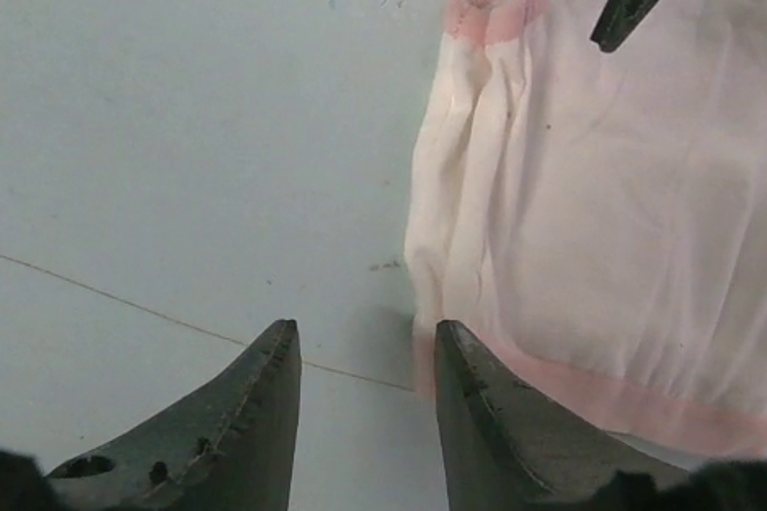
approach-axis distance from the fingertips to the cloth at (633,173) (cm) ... 7
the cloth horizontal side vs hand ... right
